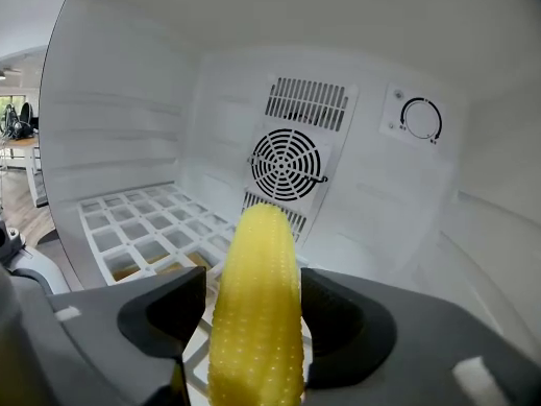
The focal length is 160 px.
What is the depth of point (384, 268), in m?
0.14
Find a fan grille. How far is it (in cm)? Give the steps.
Pixel: (286, 161)
Edge pixels: (269, 131), (302, 198)
Apparent size = √((302 − 269)² + (198 − 131)²) = 75 px
Actual size ≈ 8.4 cm
Distance from the camera = focal length × actual size / apparent size = 160 × 8.4 / 75 = 17.9 cm
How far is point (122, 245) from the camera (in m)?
0.11
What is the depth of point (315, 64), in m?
0.14
